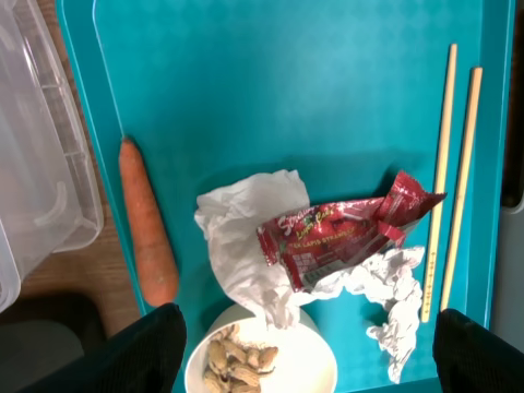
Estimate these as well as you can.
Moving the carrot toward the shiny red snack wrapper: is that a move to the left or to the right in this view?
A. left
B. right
B. right
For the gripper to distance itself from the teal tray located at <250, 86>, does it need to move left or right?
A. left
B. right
B. right
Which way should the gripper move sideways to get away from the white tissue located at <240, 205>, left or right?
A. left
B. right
B. right
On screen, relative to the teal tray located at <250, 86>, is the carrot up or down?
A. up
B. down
B. down
